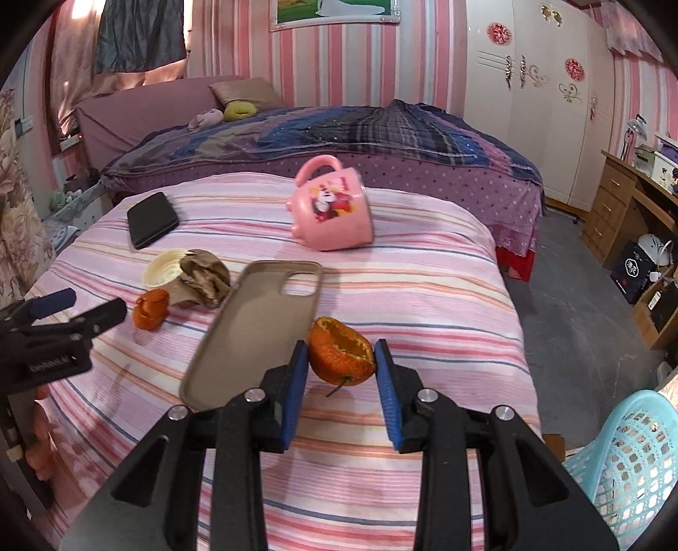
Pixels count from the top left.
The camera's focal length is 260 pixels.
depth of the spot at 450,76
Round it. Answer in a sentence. In this image, the depth of the spot at 450,76 is roughly 1.8 m.
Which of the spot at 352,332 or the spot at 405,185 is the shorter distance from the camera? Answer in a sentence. For the spot at 352,332 versus the spot at 405,185, closer to the camera is the spot at 352,332.
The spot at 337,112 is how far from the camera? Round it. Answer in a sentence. In this image, the depth of the spot at 337,112 is roughly 1.3 m.
